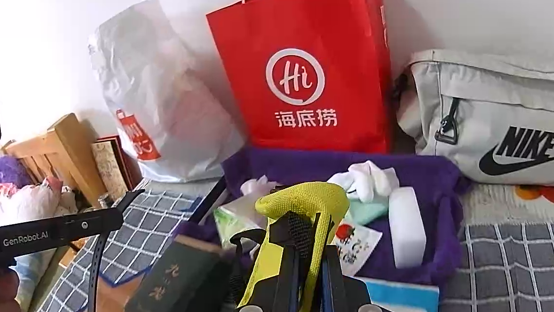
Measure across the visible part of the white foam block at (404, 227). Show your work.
True span ≈ 3.5 cm
Endpoints: (390, 230), (423, 225)
Span in pixels = √((423 − 390)² + (230 − 225)²) = 33 px
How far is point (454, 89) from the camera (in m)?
0.338
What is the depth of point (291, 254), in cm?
11.4
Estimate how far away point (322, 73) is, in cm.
37.5
